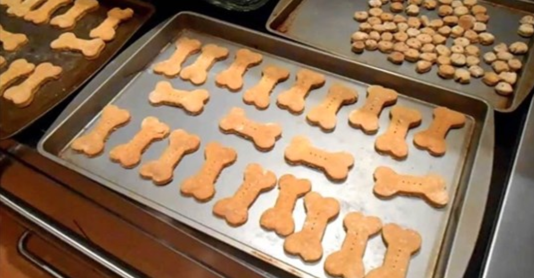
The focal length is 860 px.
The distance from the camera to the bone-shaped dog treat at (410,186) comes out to 993 mm.
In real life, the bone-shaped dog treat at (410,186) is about 85 mm long.
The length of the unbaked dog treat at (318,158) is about 79 mm.
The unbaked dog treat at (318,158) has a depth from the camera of 1033 mm.
